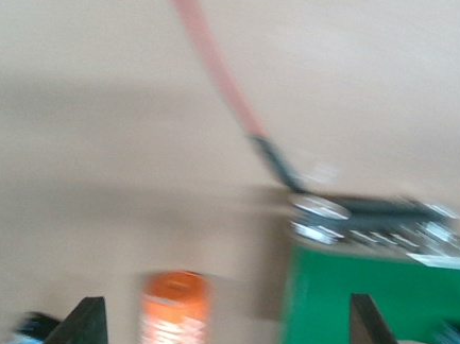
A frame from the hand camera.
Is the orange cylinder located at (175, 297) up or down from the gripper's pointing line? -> down
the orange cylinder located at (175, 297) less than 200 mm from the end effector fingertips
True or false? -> true
